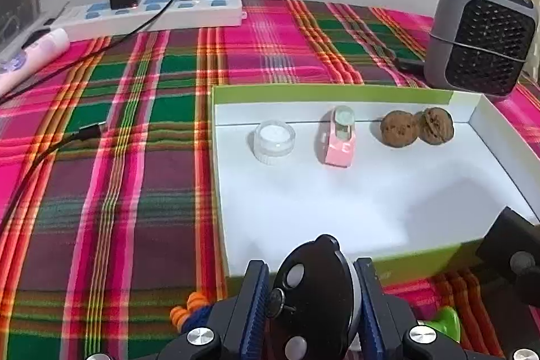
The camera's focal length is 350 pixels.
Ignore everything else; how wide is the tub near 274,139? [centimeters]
approximately 3.2cm
